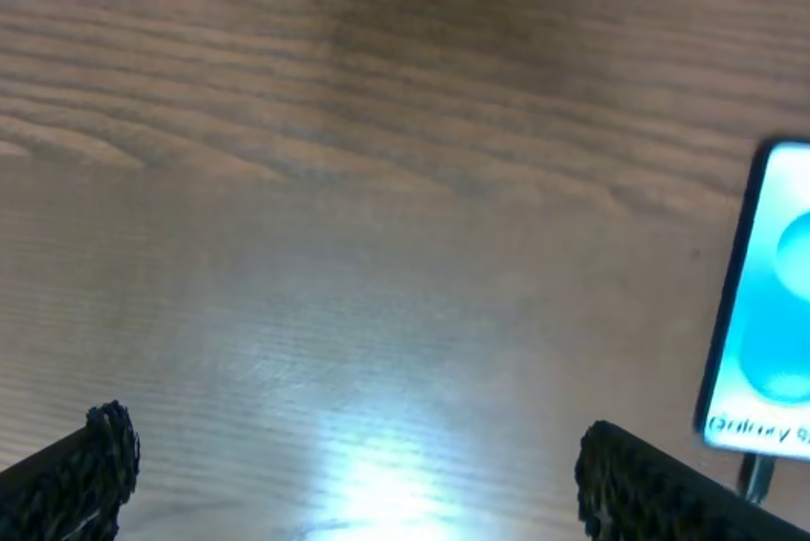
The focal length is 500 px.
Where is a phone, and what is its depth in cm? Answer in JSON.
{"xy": [772, 396], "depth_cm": 25.7}
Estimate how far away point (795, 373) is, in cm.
25.4
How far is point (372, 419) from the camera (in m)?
0.272
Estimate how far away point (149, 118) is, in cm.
25.4
